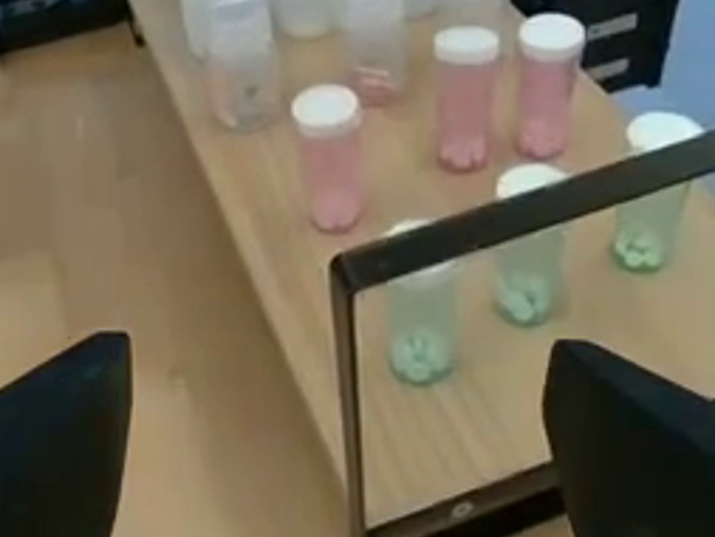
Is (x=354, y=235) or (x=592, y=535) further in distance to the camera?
(x=354, y=235)

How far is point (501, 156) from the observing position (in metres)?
0.43

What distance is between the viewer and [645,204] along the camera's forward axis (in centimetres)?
36.6

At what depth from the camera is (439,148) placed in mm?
427

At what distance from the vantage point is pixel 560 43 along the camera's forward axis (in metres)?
0.39

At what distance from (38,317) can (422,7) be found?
0.27 m

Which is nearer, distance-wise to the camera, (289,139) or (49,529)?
(49,529)

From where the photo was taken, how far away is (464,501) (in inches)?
12.53

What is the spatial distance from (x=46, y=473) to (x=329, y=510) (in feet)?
0.98

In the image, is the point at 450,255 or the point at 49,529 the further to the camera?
the point at 450,255

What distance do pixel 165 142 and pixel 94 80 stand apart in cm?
9.0

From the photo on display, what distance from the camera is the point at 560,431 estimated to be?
0.11 meters

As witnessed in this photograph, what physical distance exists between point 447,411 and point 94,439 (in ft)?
0.85

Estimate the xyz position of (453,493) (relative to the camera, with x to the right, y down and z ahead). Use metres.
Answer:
(0.031, 0.075, 0.315)

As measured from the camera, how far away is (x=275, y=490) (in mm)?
368

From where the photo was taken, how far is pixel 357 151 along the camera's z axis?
378 mm

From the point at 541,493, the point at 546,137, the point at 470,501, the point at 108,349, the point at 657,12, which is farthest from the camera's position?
the point at 657,12

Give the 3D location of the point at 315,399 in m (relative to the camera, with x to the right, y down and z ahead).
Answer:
(-0.017, 0.048, 0.343)

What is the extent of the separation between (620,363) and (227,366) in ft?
1.07

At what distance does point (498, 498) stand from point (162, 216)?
243mm

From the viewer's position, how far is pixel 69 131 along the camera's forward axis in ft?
1.77

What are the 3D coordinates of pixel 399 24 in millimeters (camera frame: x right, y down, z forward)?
(19, -118, 439)

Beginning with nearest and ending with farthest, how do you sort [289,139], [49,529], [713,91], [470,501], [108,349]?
[49,529], [108,349], [470,501], [289,139], [713,91]
